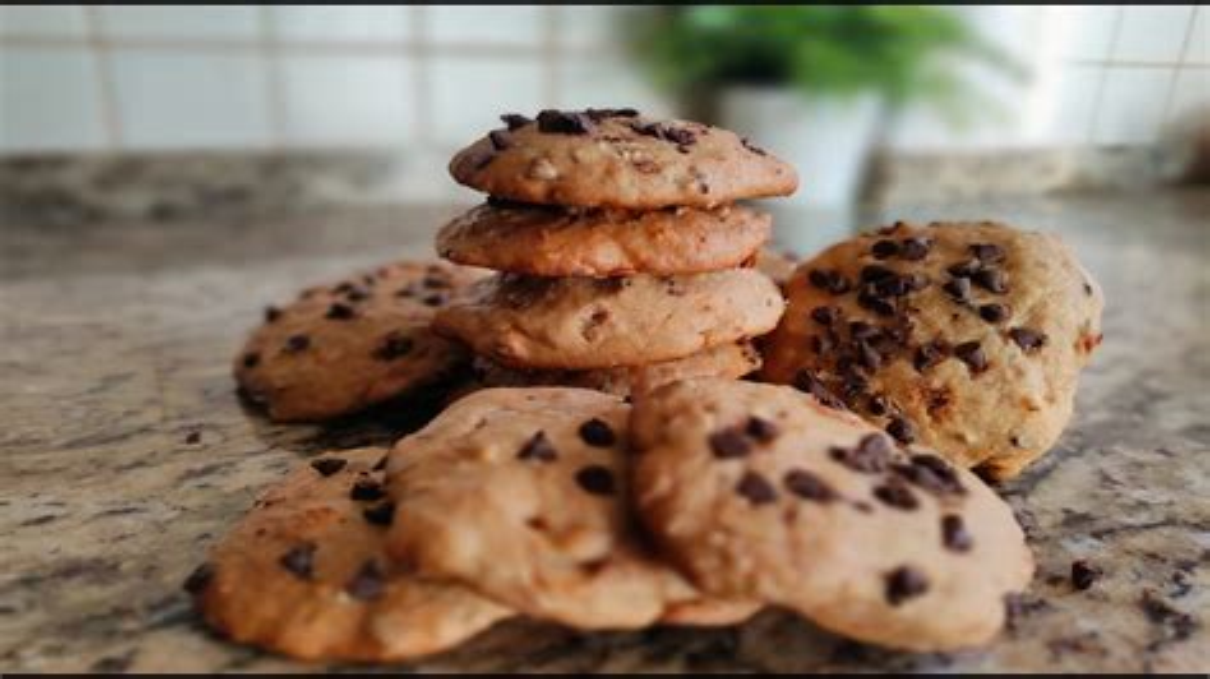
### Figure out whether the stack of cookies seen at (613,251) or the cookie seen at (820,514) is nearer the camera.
cookie

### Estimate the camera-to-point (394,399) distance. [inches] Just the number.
12.9

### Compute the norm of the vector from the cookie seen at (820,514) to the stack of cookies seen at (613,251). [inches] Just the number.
3.0

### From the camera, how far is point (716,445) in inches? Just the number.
10.0

